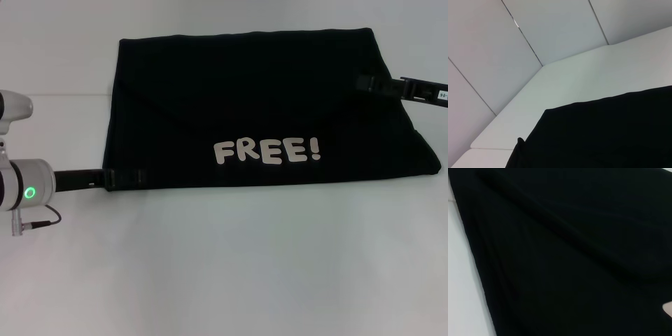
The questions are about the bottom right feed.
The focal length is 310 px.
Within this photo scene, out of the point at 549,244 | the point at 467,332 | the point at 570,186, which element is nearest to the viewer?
the point at 467,332

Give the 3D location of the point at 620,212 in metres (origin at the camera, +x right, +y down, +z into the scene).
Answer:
(0.078, -0.051, 0.404)

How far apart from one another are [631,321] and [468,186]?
19.8 centimetres

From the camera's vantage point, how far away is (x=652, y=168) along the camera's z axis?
0.587 m

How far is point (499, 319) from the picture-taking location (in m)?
0.215

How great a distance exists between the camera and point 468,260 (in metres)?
0.241

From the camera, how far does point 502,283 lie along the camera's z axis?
23.4cm

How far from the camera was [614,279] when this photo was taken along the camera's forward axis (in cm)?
30.2

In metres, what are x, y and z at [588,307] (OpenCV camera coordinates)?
(0.024, 0.046, 0.258)

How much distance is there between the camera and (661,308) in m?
0.303

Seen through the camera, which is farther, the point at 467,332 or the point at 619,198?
the point at 619,198

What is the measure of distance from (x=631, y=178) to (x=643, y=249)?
0.190 meters

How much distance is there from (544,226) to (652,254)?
0.439 ft

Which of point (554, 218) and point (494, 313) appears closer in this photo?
point (494, 313)

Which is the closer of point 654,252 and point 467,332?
point 467,332

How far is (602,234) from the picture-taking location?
349 millimetres

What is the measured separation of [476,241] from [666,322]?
0.187 metres

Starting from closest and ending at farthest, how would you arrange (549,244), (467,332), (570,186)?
(467,332) → (549,244) → (570,186)

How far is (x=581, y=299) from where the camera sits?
0.260 metres

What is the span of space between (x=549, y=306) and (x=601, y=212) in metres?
0.178

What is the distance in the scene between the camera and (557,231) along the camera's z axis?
311 millimetres

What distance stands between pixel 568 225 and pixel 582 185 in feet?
0.378

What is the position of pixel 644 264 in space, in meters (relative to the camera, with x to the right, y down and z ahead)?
(0.090, 0.014, 0.335)
